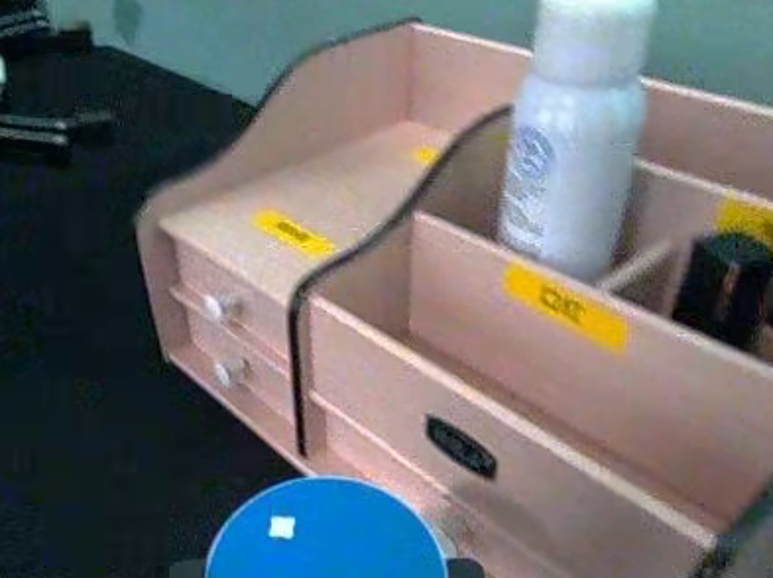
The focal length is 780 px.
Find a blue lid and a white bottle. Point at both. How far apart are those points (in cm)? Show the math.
Blue lid: pixel (327, 573), depth: about 14.9 cm
White bottle: pixel (581, 101), depth: about 25.1 cm
Gap across the image: about 15.1 cm
Depth gap = 25.1 - 14.9 = 10.2 cm
Distance = sqrt(gap across the image^2 + depth gap^2) = sqrt(15.1^2 + 10.2^2) = 18.2 cm
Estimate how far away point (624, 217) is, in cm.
30.6
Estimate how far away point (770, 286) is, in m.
0.248
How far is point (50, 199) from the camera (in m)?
0.587
